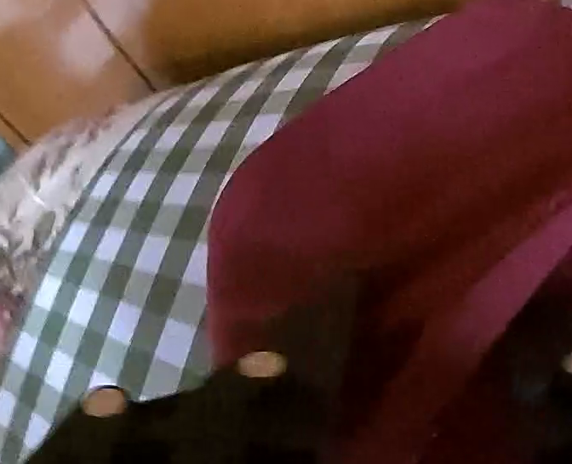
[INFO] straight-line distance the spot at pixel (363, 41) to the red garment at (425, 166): 11.3 cm
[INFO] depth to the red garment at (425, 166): 12.7 cm
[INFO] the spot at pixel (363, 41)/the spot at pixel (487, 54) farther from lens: the spot at pixel (363, 41)
